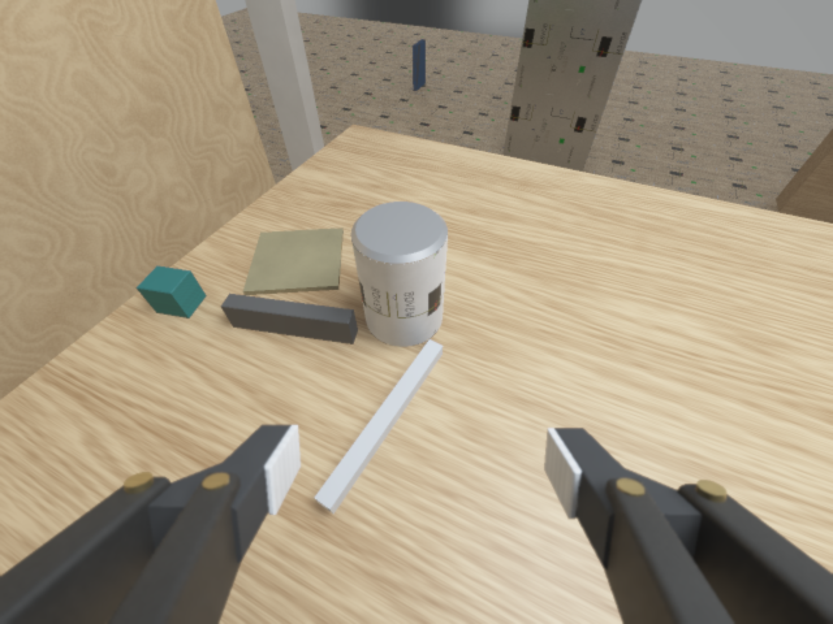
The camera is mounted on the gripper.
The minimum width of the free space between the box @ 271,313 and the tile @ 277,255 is 3 centimetres.
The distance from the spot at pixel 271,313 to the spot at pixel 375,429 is 14 centimetres.
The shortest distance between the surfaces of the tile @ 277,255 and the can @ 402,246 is 4 centimetres.
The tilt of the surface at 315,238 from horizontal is 0 deg.
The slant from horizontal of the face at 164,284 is 1 deg.
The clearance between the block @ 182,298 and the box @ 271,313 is 5 centimetres.
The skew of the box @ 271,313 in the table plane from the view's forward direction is 79 deg.
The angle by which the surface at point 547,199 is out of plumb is 90 deg.
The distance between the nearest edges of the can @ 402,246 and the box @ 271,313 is 1 centimetre.
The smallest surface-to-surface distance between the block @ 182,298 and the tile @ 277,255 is 4 centimetres.
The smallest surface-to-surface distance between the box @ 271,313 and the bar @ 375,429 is 6 centimetres.
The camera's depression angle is 50 deg.
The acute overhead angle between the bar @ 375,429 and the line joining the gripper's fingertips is 59 deg.
